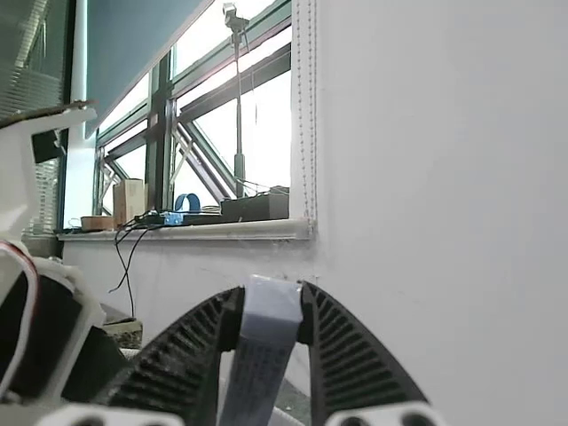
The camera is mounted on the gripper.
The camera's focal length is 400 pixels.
1. Which is farther away in this picture, pixel column 363, row 224 or pixel column 265, row 336?
[1] pixel column 265, row 336
[2] pixel column 363, row 224
[2]
2. Tell me the distance from the camera to pixel column 386, row 139.
[1] 33.9 centimetres
[2] 49.7 centimetres
[2]
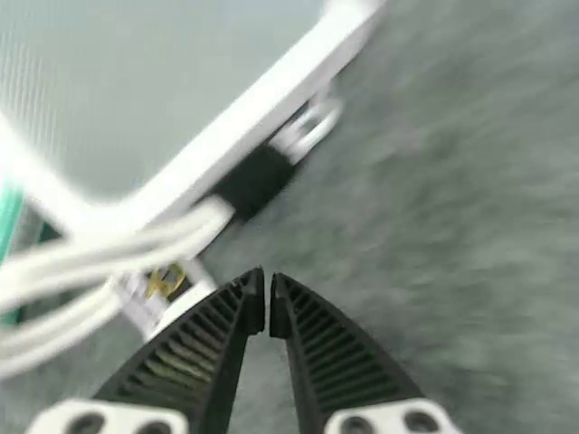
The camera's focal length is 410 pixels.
3. Which is farther away in this picture, pixel column 190, row 372 or pixel column 273, row 117?
[1] pixel column 273, row 117
[2] pixel column 190, row 372
[1]
4. Tell me the distance from the camera to pixel column 51, row 118.
[1] 16.7 centimetres
[2] 32.5 centimetres
[3] 63.5 centimetres
[4] 8.5 centimetres
[1]
